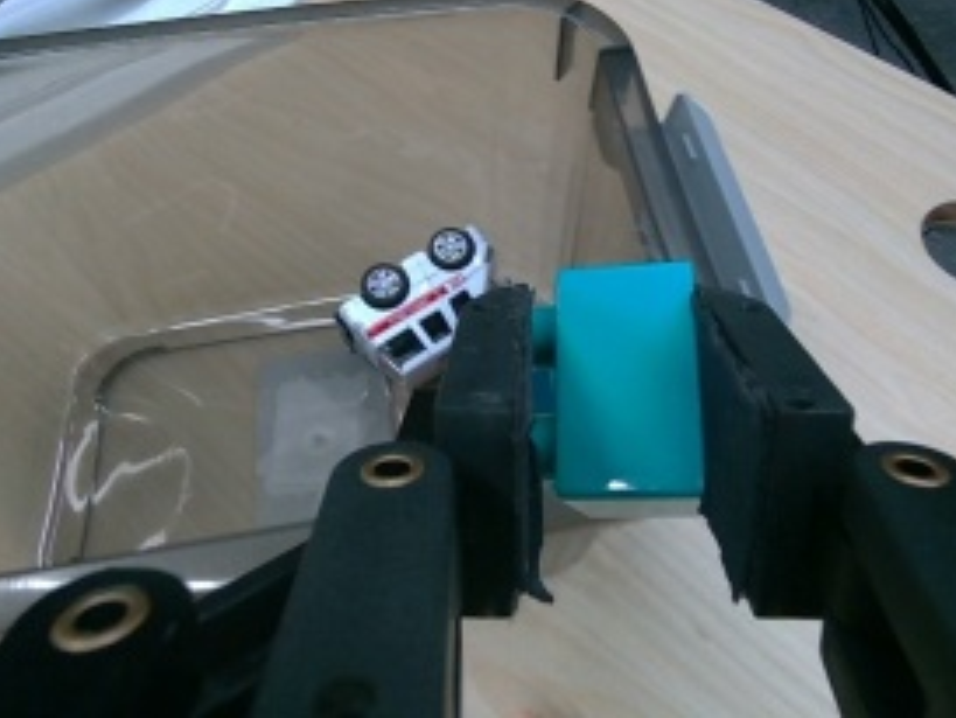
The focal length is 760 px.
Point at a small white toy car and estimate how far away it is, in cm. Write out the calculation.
Location: (400, 320)
Opposite edges: (372, 363), (468, 226)
Apparent size = √((468 - 372)² + (363 - 226)²) = 167 px
Actual size ≈ 6.1 cm
Depth = focal length · actual size / apparent size = 760 · 6.1 / 167 = 27.8 cm
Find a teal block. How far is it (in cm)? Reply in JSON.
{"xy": [625, 327], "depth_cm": 9.6}
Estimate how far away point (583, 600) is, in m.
0.258
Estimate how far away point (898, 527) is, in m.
0.061
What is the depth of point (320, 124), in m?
0.260
